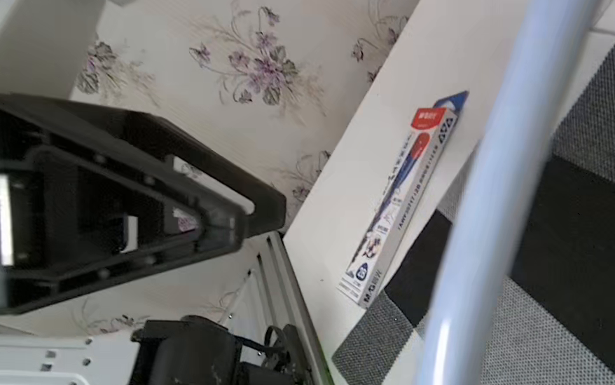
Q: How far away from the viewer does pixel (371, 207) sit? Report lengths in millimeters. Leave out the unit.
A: 484
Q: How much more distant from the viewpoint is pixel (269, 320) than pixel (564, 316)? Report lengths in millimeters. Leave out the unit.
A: 363
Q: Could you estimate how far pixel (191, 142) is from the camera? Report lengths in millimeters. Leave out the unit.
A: 232
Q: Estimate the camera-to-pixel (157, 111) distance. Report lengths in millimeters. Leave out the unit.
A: 651
